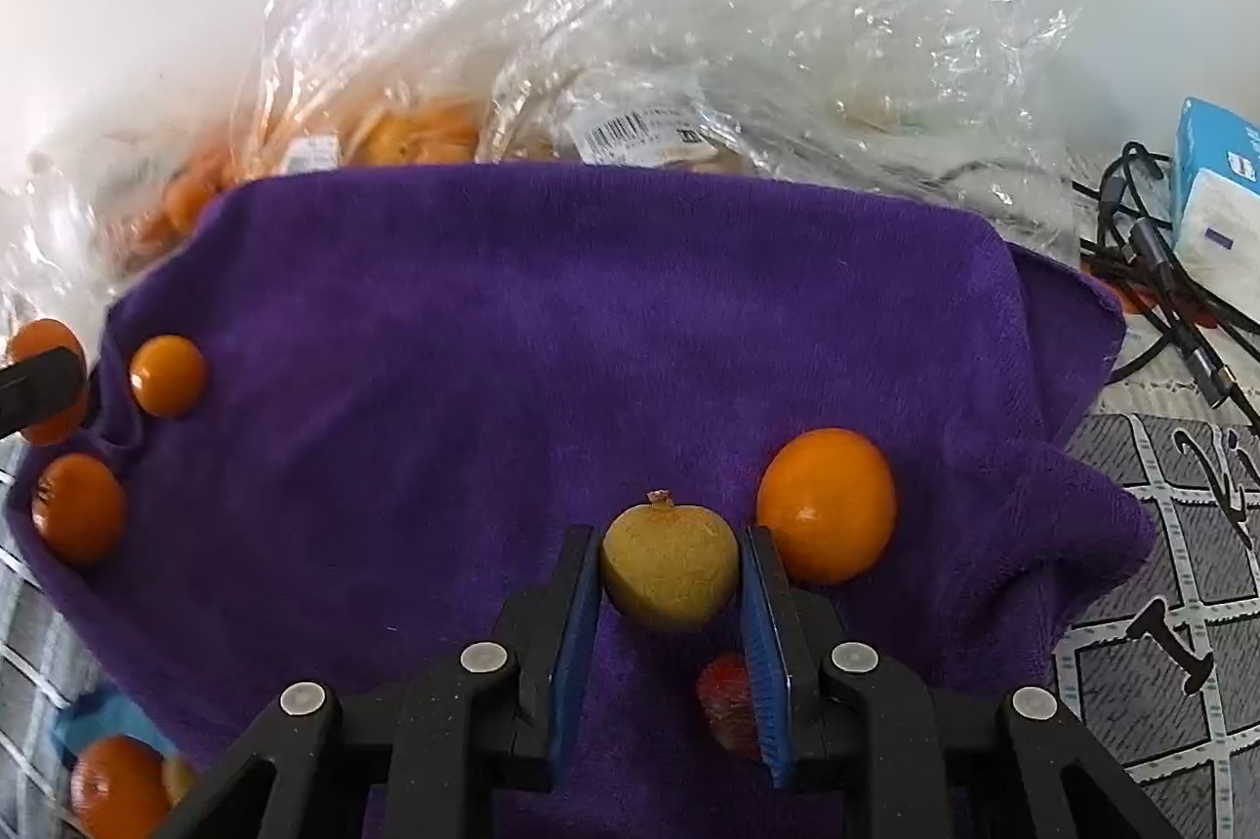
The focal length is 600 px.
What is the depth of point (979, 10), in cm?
18.3
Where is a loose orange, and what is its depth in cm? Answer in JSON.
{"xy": [826, 505], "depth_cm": 11.7}
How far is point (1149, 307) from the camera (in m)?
0.187
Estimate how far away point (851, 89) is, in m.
0.235
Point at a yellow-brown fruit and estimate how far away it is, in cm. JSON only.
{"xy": [670, 564], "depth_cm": 10.5}
